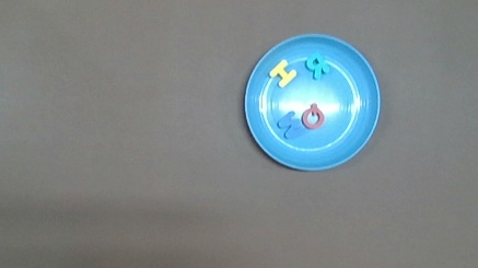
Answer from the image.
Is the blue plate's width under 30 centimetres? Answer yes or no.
Yes
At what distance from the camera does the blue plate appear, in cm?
~63.4 centimetres
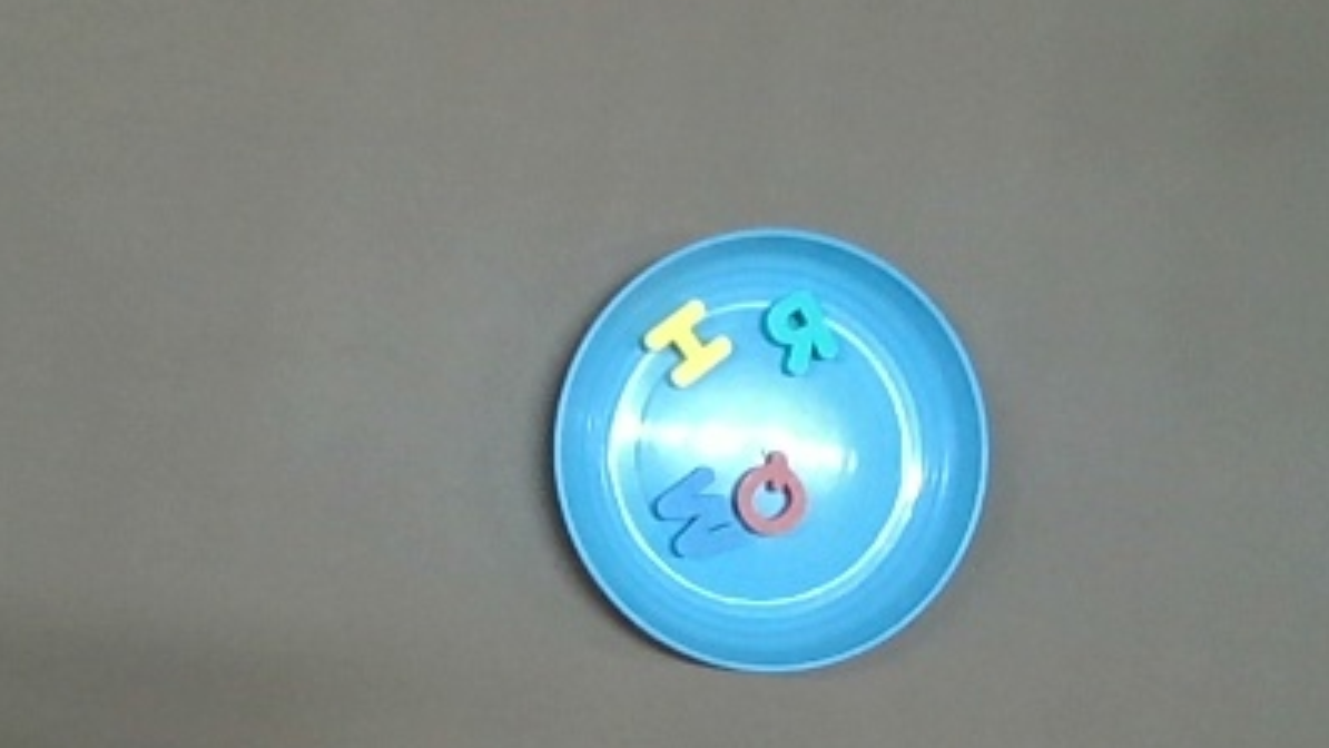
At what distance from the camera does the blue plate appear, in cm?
~59.3 centimetres
